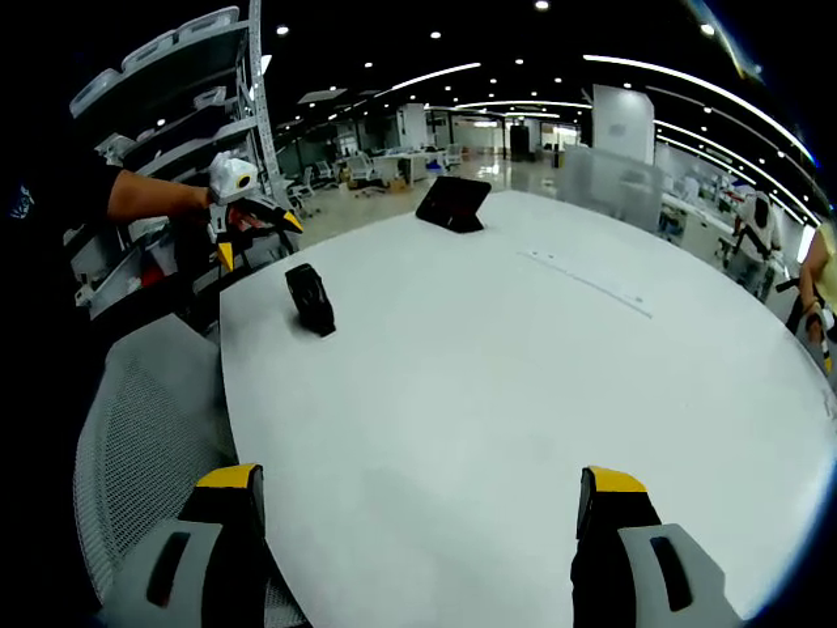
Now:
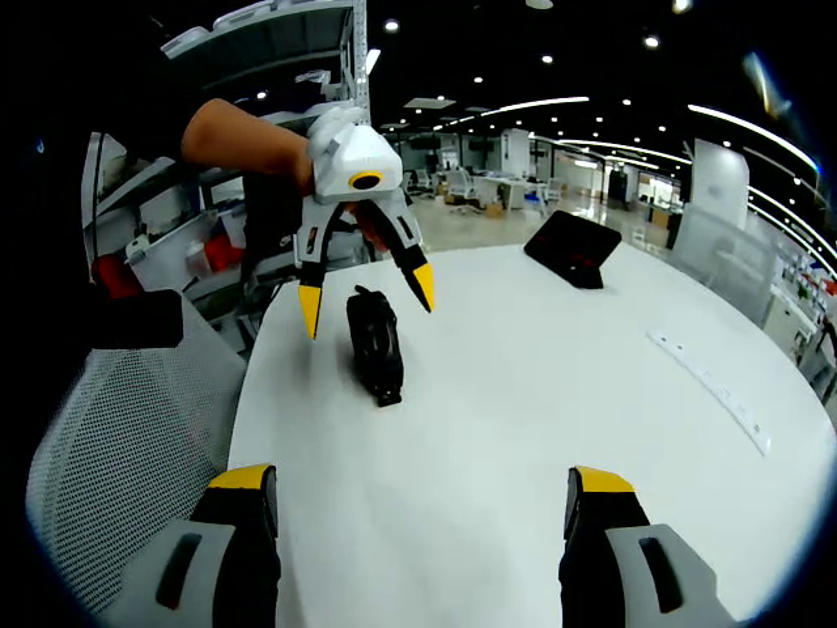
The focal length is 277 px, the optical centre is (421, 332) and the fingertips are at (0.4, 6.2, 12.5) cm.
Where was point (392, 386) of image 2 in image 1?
[327, 321]
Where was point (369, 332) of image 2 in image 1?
[304, 287]
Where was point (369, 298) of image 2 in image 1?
[299, 269]
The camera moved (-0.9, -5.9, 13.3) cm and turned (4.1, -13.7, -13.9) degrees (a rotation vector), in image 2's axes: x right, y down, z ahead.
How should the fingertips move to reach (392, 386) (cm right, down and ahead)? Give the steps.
Match in image 1: (327, 321)
Lens distortion: small
With the camera's turn undone = (327, 321) rotated by (-4.1, 13.7, 13.9) degrees = (399, 327)
Shift in y = 327 - 386 = -59 px
Pixels from centre = 327 - 332 = -5 px
Depth = (focal length * move down - pixels from centre * move ahead) / shift = (277 * (-5.9) - (-5) * 13.3) / (-59) = (-1634.3 - (-66.5)) / (-59) = -1567.8 / (-59) = 26.6 cm
Right of the camera = (x - centre x) * depth / focal length = (392 - 421) * 26.6 / 277 = -2.8 cm
Down from the camera = (y - centre y) * depth / focal length = (386 - 332) * 26.6 / 277 = 5.2 cm
From the fingertips = (right, down, depth) - fingertips = (-2.8, 5.2, 26.6) - (0.4, 6.2, 12.5) = (-3.2, -1.0, 14.1) cm
Between the fingers? no
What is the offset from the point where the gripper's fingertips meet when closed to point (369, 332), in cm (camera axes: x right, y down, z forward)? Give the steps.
Match in image 1: (304, 287)
Lens distortion: too large to triangulate
Depth by eye ~ 26.4 cm
Right of the camera = (x - centre x) * depth / focal length = (369 - 421) * 26.4 / 277 = -5.0 cm
Down from the camera = (y - centre y) * depth / focal length = (332 - 332) * 26.4 / 277 = 0.0 cm
From the fingertips = (right, down, depth) - fingertips = (-5.0, 0.0, 26.4) - (0.4, 6.2, 12.5) = (-5.4, -6.2, 13.9) cm
Between the fingers? no
